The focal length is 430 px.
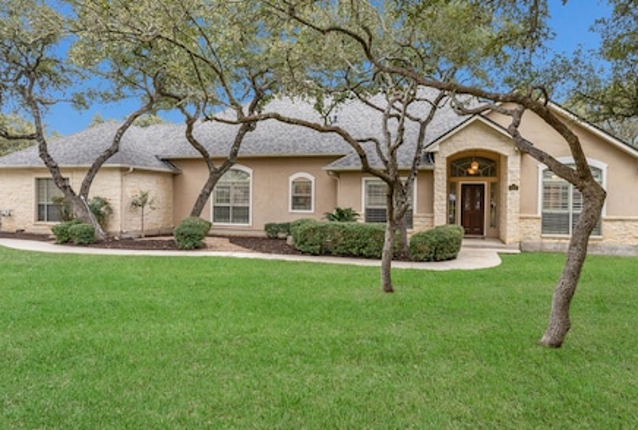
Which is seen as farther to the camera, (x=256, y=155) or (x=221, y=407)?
(x=256, y=155)

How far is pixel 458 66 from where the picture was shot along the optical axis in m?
11.7

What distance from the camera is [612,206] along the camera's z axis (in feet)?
46.7

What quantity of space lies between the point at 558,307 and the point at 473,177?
454 inches

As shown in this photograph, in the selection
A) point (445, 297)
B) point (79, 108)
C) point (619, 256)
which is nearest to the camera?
point (445, 297)

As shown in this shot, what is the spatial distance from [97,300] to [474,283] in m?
7.29

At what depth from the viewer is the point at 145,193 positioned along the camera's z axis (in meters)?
17.0

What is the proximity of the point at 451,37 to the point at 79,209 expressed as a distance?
14.1m

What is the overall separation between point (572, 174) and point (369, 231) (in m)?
7.77

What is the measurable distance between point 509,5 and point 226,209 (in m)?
13.8

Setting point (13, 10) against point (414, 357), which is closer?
point (414, 357)

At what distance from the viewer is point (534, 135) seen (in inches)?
584

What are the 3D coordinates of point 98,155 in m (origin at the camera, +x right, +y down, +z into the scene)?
(-8.98, -2.43, 17.75)

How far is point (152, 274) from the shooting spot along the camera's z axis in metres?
9.92

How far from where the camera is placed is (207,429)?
137 inches

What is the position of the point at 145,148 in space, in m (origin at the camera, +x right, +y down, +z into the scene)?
(-7.92, -3.06, 19.84)

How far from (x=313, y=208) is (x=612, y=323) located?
40.2 feet

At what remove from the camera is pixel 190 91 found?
9.29 m

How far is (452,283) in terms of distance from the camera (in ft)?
30.1

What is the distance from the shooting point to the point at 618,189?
14161 millimetres

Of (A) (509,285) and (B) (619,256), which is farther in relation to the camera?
(B) (619,256)

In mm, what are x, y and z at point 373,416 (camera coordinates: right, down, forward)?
(466, 1693, 3702)

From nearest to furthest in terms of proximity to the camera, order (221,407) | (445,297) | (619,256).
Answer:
(221,407)
(445,297)
(619,256)
